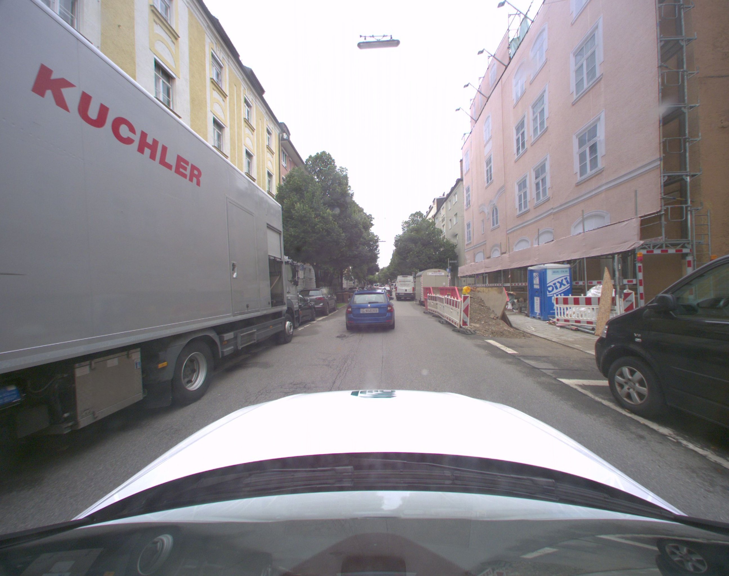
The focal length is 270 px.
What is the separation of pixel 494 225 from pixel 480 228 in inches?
115

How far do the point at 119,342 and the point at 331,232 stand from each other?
640 inches

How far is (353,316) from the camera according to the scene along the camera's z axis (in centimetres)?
897

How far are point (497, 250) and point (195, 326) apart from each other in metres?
20.4

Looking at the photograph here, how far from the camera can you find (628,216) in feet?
30.5

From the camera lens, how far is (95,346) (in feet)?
7.99

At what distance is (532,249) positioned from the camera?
1404 cm

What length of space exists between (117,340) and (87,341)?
0.40 m

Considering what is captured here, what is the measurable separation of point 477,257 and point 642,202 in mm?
15723

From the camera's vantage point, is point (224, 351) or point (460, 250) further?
point (460, 250)

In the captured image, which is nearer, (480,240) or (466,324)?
(466,324)

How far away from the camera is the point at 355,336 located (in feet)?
28.1

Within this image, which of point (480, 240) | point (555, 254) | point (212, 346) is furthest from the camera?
point (480, 240)

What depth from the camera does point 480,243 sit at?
23.4 m

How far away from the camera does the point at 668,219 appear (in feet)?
30.5

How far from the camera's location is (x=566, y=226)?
12449mm

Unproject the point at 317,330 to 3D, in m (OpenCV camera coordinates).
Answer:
(-1.89, 1.58, 9.96)

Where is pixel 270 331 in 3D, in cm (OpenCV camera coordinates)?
(-230, 103, 633)

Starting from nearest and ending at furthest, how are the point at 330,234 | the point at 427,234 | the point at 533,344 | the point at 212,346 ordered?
the point at 212,346 → the point at 533,344 → the point at 330,234 → the point at 427,234

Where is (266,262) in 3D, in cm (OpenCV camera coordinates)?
(-239, -55, 633)

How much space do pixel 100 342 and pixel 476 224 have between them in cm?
2583

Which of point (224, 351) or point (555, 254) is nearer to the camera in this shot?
point (224, 351)

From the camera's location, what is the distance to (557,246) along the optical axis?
39.2 ft
